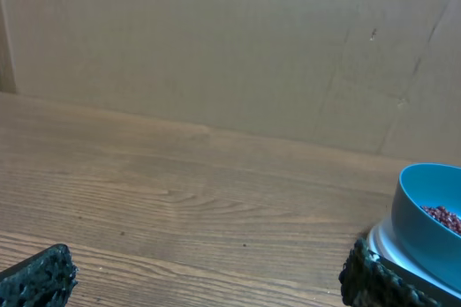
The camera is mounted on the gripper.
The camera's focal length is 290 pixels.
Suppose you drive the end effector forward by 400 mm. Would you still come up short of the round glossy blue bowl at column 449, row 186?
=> No.
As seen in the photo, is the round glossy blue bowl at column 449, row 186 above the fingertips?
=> Yes.
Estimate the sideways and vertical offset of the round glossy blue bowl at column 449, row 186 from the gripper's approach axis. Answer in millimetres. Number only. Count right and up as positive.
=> 289, -111
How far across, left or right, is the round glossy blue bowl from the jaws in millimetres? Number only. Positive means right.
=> 289
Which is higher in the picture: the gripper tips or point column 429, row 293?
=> The gripper tips.
